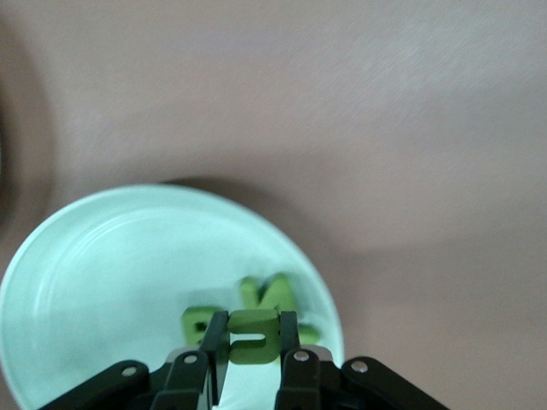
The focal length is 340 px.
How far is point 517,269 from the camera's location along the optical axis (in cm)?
19.9

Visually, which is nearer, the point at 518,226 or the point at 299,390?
the point at 299,390

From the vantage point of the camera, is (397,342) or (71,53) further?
(397,342)

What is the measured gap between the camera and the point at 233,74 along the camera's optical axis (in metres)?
0.184

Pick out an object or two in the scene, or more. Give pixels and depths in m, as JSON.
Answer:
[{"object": "green letters", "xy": [277, 296], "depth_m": 0.196}, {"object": "green letter", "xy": [255, 321], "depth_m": 0.138}]

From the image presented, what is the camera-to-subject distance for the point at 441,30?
0.567ft

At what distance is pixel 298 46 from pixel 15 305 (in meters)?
0.220

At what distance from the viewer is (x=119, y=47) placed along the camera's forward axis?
185 millimetres

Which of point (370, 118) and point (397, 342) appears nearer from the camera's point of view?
point (370, 118)

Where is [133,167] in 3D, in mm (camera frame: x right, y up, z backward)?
(-82, 22, -199)

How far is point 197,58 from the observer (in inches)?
7.22

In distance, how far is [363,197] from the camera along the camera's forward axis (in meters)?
0.195

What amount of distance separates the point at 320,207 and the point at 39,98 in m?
0.173

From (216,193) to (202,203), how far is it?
23 millimetres

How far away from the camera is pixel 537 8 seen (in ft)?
0.552

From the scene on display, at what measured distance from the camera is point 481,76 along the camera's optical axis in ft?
0.580

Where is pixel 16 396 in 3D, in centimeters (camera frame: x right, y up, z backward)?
(-15.8, -11.7, -20.9)

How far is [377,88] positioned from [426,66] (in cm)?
2.7
